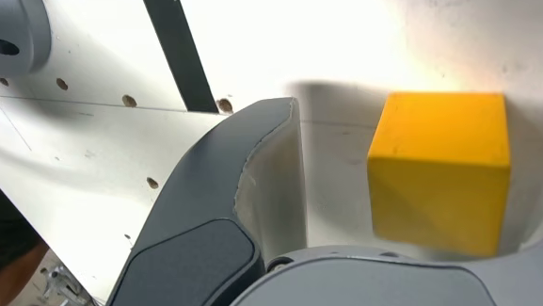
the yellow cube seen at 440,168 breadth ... 3.9 cm.
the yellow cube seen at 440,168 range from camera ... 10.7 cm.
